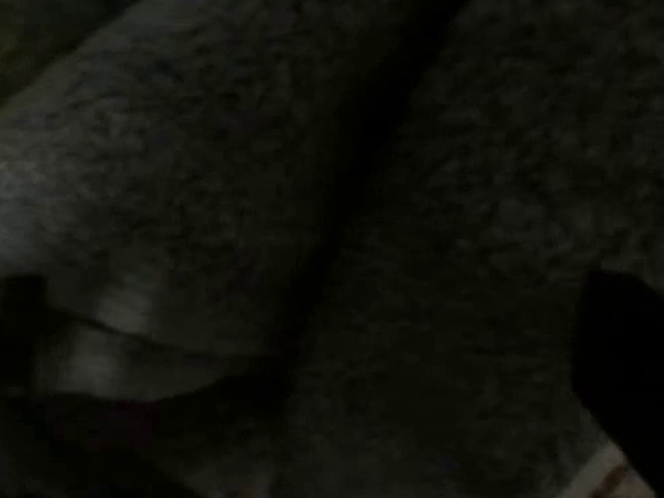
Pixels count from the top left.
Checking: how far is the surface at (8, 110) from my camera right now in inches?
6.2
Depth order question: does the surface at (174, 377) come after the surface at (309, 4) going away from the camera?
yes
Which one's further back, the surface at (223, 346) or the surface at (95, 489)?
surface at (223, 346)
